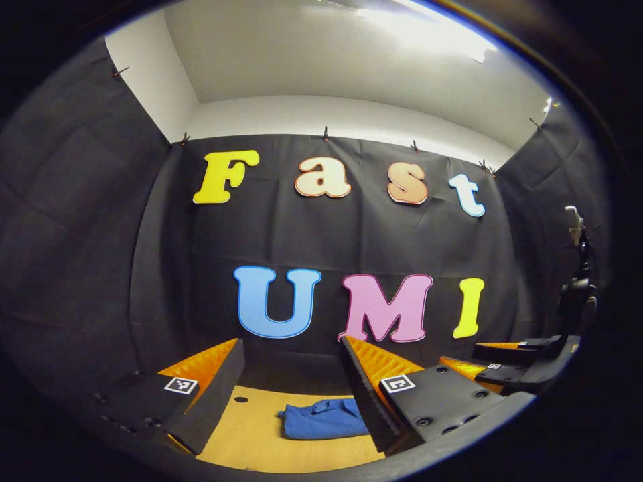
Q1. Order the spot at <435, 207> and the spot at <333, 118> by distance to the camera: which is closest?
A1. spot at <435, 207>

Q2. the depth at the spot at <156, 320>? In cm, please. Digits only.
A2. 61.5

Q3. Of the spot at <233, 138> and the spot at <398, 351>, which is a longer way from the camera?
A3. spot at <233, 138>

